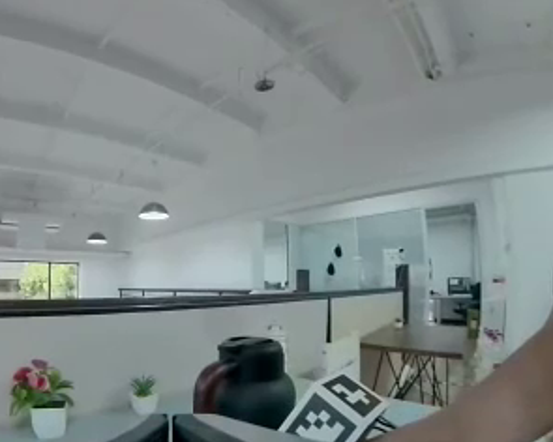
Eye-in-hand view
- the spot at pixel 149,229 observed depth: 5.47 m
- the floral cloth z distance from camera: not in this picture
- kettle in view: yes
